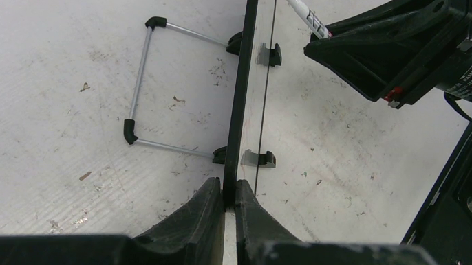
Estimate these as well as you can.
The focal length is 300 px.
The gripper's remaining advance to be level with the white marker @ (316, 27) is 16.8 cm.
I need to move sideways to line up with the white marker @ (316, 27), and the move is 7.1 cm right.
